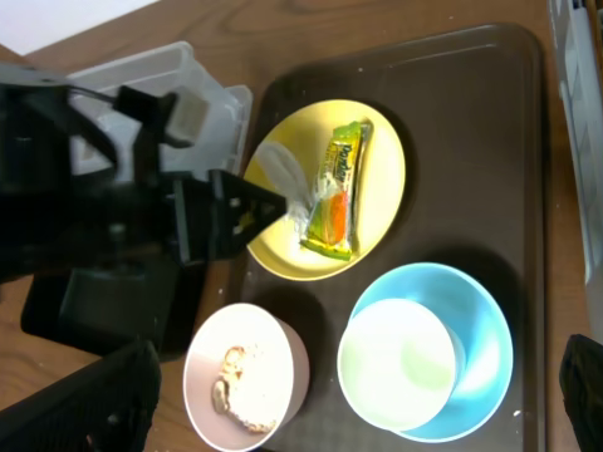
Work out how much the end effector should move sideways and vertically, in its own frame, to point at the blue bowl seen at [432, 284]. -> 6.2 cm to the right, 10.3 cm down
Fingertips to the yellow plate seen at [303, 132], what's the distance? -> 36.9 cm
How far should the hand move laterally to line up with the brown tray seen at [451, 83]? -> 9.2 cm to the right
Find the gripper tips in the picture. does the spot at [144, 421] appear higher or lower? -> lower
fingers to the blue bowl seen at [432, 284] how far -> 23.2 cm
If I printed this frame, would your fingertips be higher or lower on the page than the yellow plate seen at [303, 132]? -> lower
